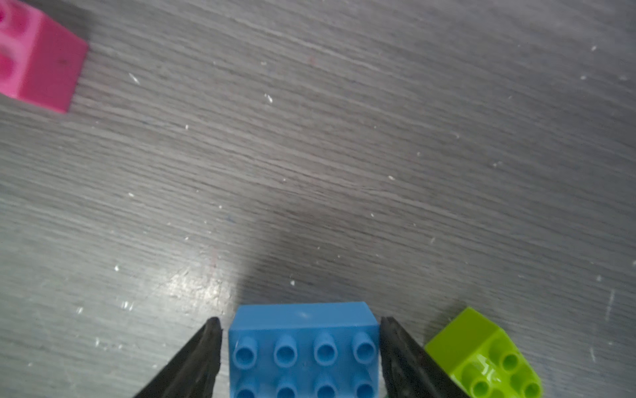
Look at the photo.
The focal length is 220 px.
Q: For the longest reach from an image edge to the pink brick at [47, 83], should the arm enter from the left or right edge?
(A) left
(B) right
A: B
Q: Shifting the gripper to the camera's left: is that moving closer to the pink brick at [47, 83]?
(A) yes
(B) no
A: A
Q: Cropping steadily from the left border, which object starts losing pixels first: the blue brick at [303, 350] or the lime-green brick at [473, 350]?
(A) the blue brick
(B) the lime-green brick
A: A
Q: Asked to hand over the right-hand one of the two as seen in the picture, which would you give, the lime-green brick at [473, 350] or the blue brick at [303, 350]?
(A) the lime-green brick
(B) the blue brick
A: A
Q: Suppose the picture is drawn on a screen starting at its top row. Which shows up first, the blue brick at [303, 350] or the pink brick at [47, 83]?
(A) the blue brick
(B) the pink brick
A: B
